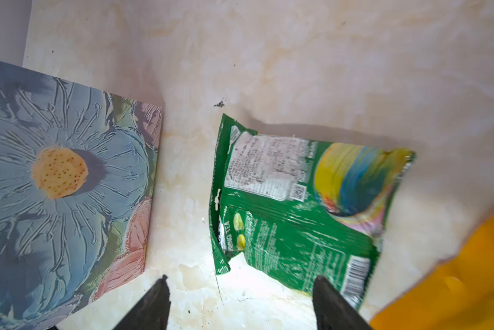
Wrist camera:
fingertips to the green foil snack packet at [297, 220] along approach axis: 0.062 meters.
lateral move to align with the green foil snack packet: Right by 0.046 meters.
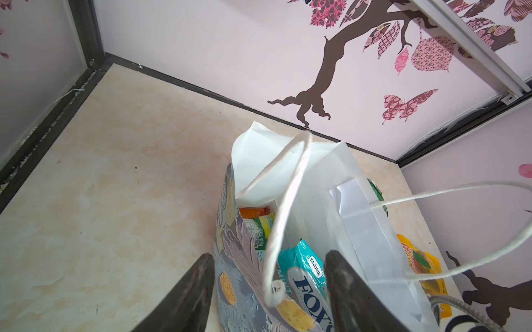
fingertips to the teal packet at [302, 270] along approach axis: 0.083 meters.
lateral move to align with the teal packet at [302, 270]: Right by 0.042 meters.
